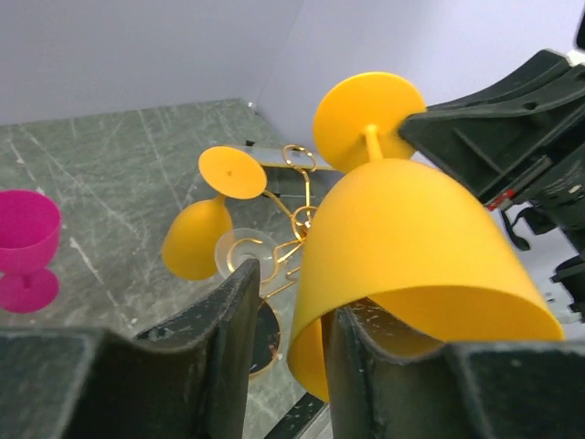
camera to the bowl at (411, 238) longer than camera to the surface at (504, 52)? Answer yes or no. no
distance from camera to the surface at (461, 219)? 4.5 inches
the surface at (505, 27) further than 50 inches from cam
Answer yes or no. no
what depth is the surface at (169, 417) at 2.2 inches
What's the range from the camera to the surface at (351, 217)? 4.9 inches
